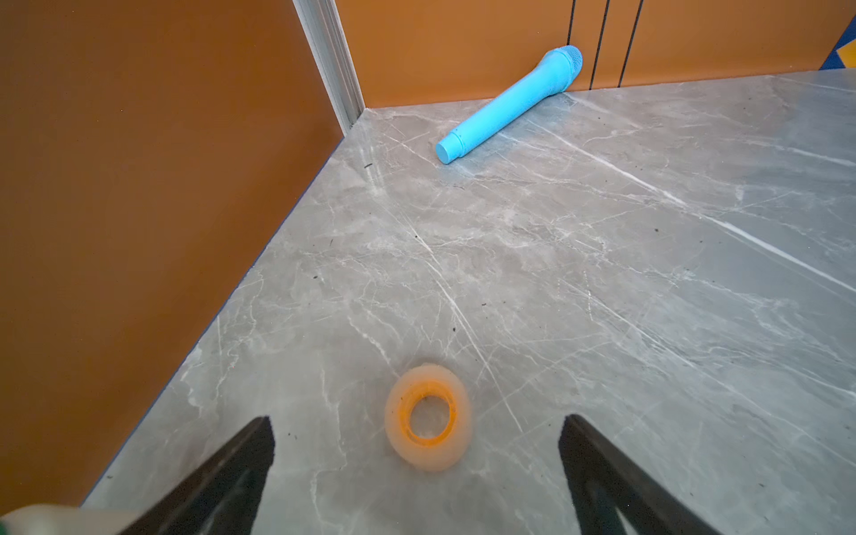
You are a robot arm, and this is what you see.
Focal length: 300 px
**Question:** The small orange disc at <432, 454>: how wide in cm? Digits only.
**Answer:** 5.1

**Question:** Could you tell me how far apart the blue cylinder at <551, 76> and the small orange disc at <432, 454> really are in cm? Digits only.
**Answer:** 41.2

